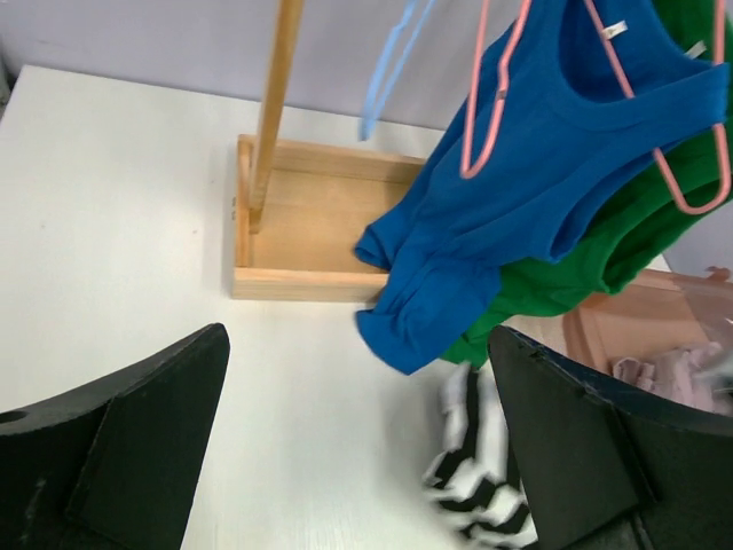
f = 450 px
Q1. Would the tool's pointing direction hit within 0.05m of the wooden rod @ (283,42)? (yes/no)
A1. No.

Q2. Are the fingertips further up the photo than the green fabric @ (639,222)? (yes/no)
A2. No.

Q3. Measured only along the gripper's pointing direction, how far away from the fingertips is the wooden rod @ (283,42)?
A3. 29.4cm more.

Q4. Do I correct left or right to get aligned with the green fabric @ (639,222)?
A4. From what I can see, right.

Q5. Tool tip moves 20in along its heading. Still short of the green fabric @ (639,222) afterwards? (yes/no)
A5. No.

